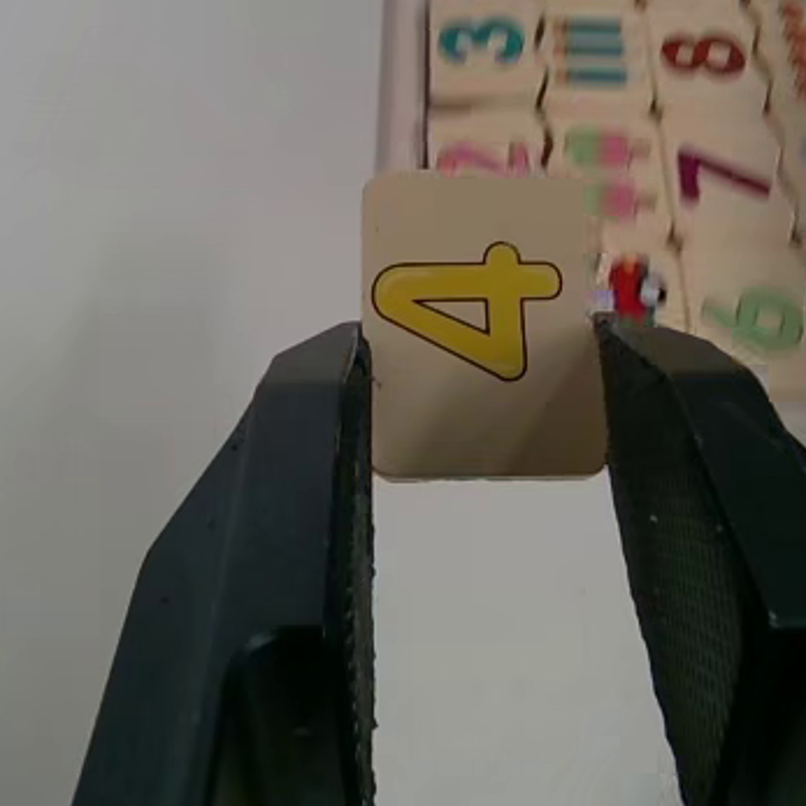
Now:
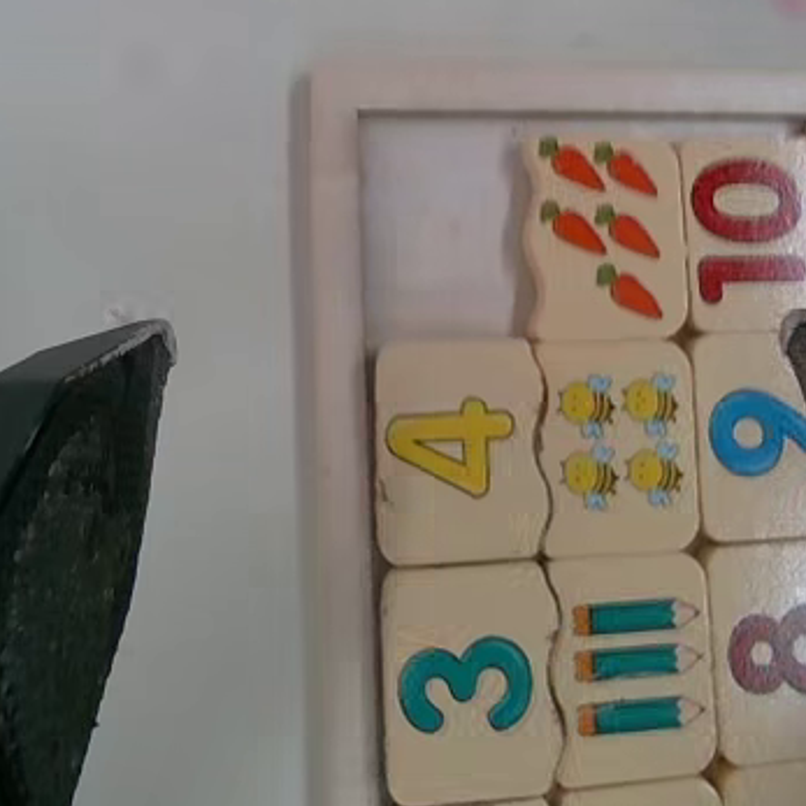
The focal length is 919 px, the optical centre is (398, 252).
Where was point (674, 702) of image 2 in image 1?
[623, 75]
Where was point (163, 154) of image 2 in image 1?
out of view
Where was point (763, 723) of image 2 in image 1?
[686, 93]
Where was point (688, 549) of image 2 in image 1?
[630, 3]
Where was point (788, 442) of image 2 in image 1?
out of view
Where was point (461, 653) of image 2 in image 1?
[480, 34]
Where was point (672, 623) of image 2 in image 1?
[620, 36]
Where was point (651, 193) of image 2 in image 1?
out of view
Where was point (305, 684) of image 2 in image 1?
[384, 59]
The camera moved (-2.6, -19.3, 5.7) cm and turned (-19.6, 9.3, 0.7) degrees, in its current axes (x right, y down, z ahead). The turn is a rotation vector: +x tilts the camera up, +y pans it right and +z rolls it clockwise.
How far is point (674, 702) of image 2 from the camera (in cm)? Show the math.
Same point in image 1: (623, 75)
Lens distortion: small
Corrected for the turn = (623, 75) rotated by (19.6, -9.3, -0.7) degrees = (484, -281)
Disparity in y = -281 − 702 = -983 px
Pixels from centre = -281 − 252 = -533 px
Depth = (focal length × move down − pixels from centre × move ahead) ÷ disparity = (919 × (-19.3) − (-533) × 5.7) ÷ (-983) = (-17736.7 − (-3038.1)) ÷ (-983) = -14698.6 ÷ (-983) = 15.0 cm
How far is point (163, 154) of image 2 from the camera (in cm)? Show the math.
Same point in image 1: out of view, so can't triangulate
Depth ≈ 15.3 cm
